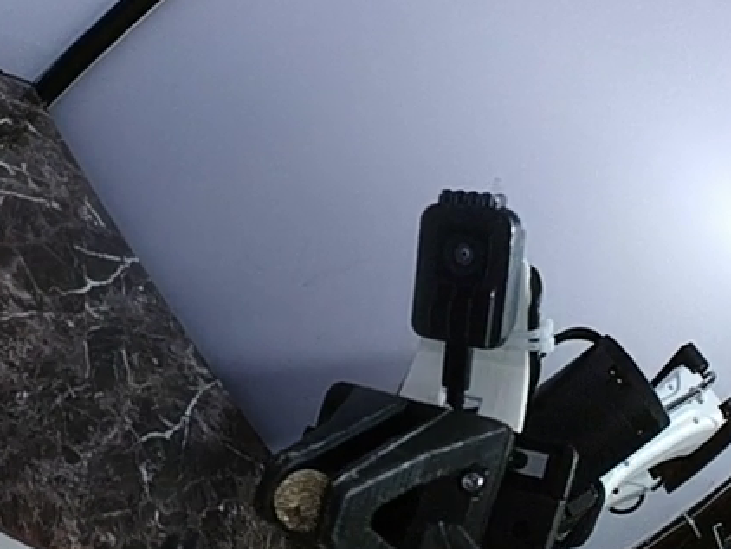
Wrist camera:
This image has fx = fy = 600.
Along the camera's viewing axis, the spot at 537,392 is 28 centimetres out.
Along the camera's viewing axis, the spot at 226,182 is 74 centimetres out.
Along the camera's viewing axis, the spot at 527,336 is 22 centimetres out.
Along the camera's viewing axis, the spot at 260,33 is 72 centimetres out.
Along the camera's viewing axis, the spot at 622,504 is 49 centimetres out.
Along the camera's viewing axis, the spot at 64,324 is 47 centimetres out.
